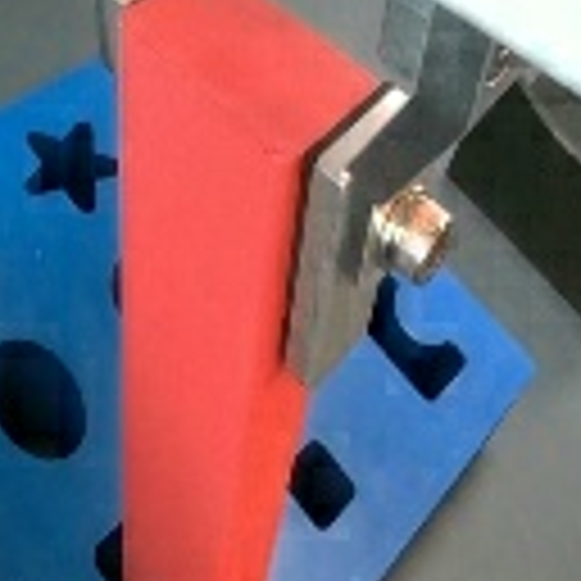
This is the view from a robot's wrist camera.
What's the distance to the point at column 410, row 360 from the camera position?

0.330 meters

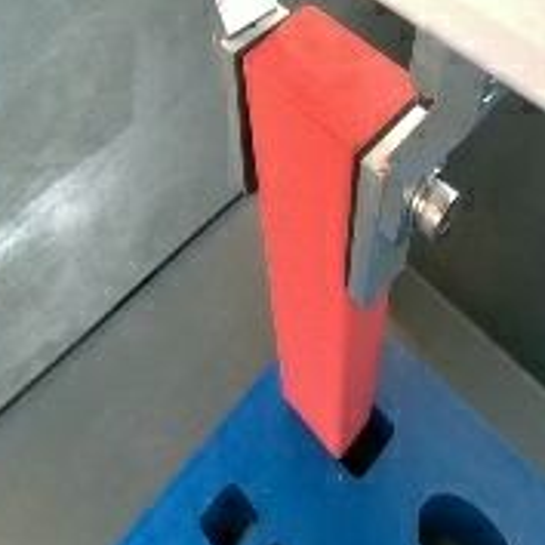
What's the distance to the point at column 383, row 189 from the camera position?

0.108 meters

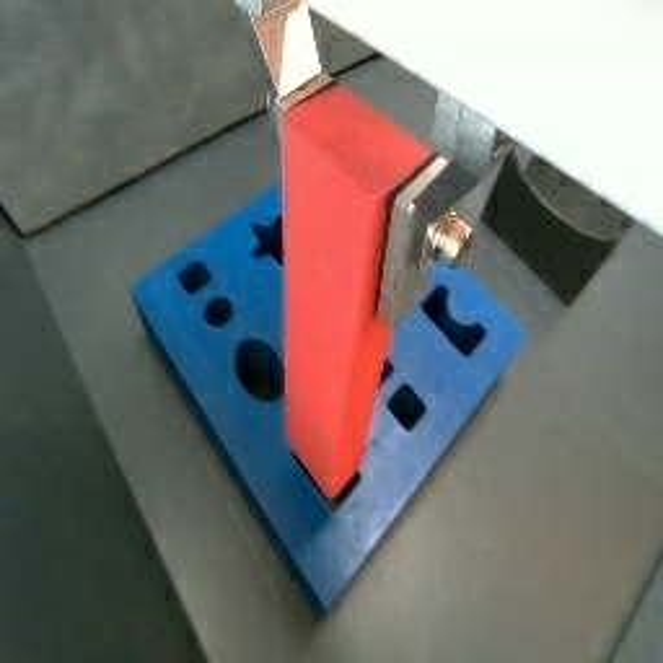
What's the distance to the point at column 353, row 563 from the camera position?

0.246 meters

